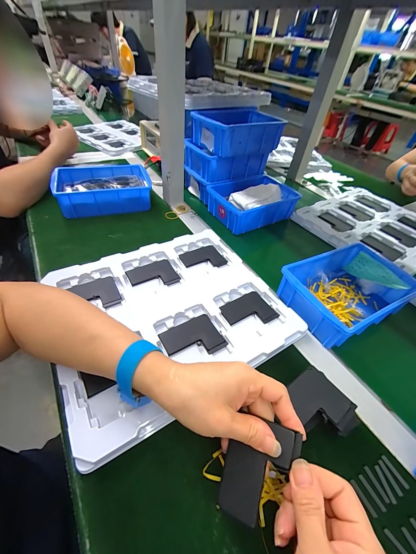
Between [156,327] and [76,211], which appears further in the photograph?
[76,211]

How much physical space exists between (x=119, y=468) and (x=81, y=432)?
0.172ft

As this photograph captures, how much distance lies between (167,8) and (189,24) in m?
1.539

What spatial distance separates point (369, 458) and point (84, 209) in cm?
61.2

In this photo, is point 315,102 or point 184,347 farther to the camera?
point 315,102

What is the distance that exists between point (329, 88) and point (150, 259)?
66.5 centimetres

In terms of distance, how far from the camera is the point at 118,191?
1.628ft

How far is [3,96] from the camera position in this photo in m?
0.674

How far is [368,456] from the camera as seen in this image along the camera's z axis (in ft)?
0.845

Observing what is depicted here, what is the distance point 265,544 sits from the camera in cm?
20.3

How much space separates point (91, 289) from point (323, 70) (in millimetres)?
768

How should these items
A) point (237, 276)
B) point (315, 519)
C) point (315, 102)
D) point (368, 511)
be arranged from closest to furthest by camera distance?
1. point (315, 519)
2. point (368, 511)
3. point (237, 276)
4. point (315, 102)

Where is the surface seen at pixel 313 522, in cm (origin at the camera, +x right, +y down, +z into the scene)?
(7.2, 17.0, 16.1)

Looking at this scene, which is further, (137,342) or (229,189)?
(229,189)

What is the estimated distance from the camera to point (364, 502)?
23.1cm

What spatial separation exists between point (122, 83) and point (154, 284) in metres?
1.726

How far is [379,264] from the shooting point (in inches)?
16.48

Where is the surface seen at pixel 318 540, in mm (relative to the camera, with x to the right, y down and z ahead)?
(72, 172, 152)

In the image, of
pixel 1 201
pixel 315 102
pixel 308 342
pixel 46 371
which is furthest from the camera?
pixel 46 371

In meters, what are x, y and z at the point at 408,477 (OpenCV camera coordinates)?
(0.214, 0.213, 0.248)

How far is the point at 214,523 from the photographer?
210 mm

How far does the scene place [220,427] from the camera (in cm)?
19.1

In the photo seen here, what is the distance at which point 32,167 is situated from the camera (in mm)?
498
